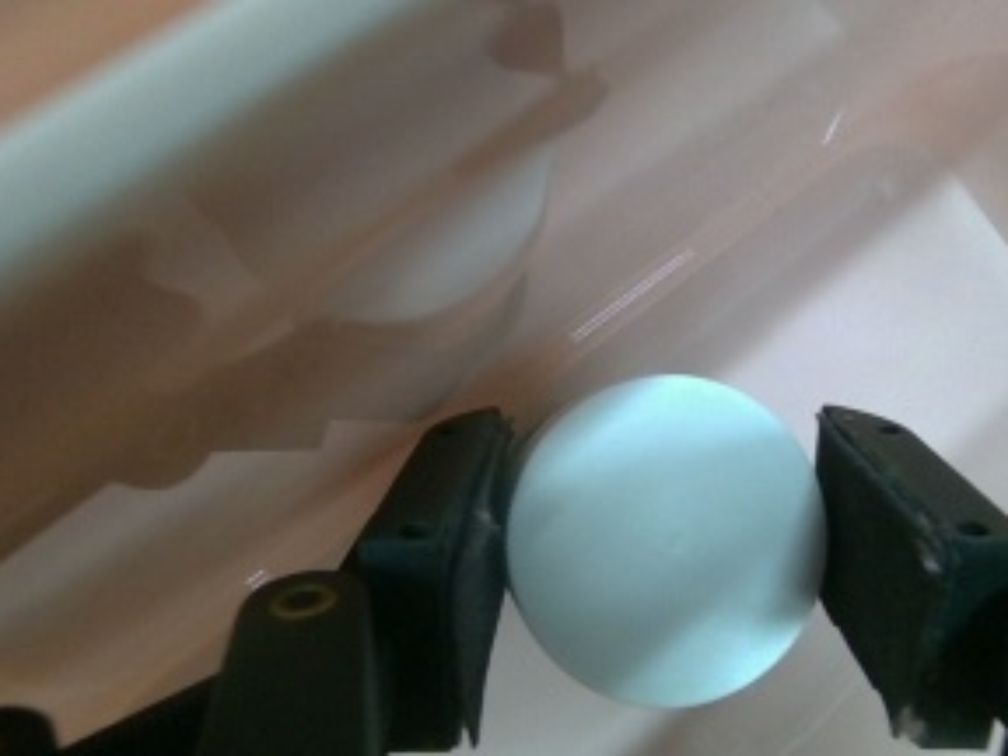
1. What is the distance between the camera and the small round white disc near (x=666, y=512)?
About 7.5 centimeters.
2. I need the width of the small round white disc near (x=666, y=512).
Looks like 3.3 centimeters.
